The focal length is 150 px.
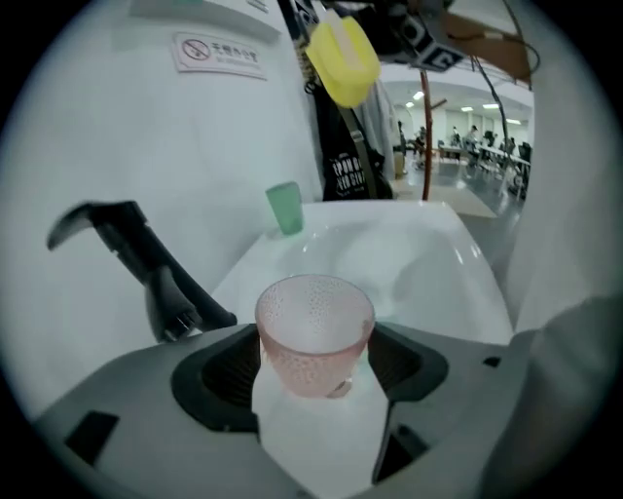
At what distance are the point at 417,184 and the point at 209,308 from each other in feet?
10.596

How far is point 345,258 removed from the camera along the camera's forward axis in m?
0.240

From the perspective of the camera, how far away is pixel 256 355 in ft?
0.235

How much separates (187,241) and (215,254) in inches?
2.24

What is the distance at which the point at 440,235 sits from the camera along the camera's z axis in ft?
0.699

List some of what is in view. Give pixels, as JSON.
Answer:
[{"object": "frosted pink cup", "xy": [313, 332]}]

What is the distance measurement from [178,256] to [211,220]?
0.271ft

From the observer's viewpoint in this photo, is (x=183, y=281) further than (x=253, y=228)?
No

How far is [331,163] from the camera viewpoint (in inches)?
18.09

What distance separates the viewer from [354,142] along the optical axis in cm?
40.6

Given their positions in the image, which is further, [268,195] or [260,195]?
[260,195]

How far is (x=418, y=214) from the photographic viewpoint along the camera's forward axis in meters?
0.264

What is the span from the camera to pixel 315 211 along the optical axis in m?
0.360

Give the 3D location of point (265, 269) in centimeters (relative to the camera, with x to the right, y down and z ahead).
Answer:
(-8.0, 3.4, 23.6)

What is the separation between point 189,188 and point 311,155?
16.40 inches

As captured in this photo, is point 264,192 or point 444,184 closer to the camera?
point 264,192

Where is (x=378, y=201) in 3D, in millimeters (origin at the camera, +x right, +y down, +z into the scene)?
(157, -117, 329)

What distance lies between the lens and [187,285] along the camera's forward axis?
12.0cm
